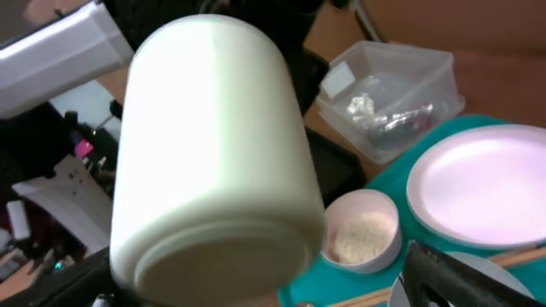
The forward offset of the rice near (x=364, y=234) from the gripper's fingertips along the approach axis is 0.240 meters.
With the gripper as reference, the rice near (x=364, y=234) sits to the right.
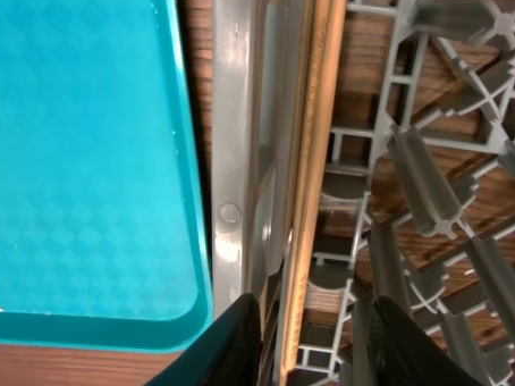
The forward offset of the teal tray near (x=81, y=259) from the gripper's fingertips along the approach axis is 0.119 meters.
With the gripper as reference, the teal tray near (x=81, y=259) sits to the left.
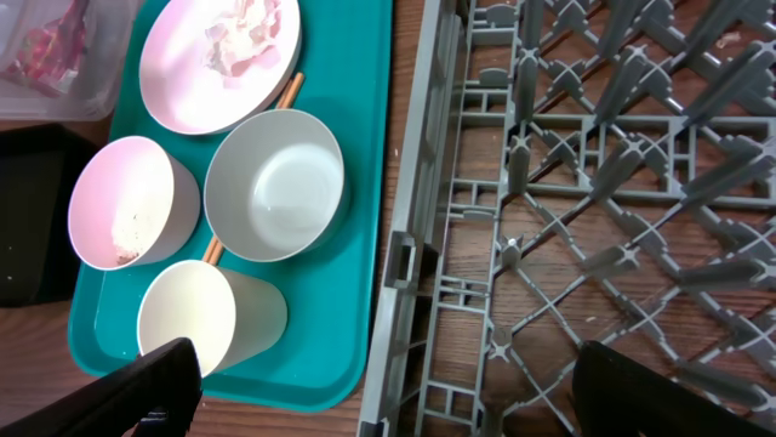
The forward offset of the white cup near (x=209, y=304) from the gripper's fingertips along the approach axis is 0.138 meters.
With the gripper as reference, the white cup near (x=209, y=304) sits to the left.
